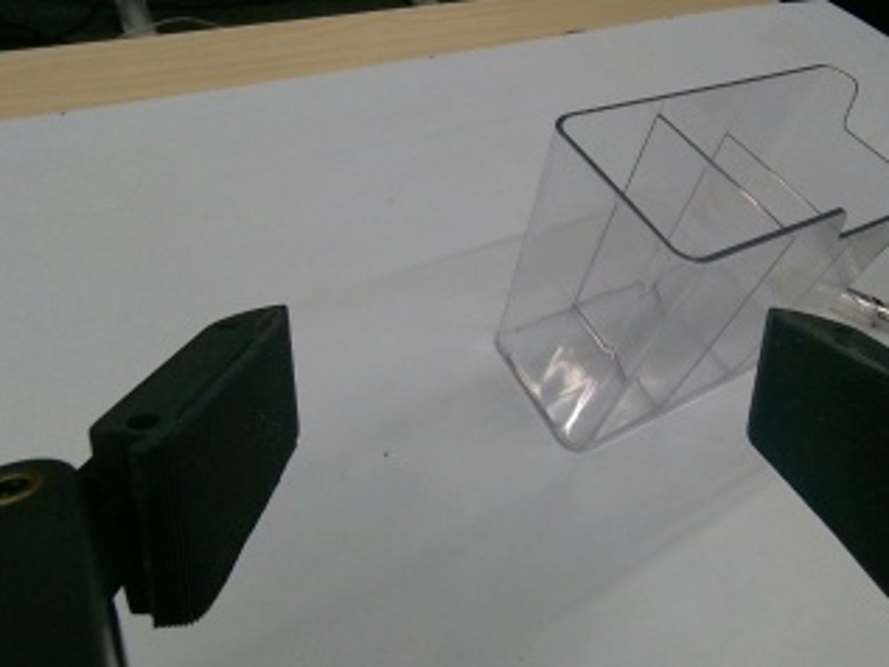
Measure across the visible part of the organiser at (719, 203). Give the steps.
Actual size ≈ 15.5 cm
Opposite edges: (496, 345), (845, 121)
Size in pixels = √((845 − 496)² + (345 − 121)²) = 415 px
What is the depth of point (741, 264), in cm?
15.8
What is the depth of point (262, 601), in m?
0.18
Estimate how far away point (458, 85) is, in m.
0.36
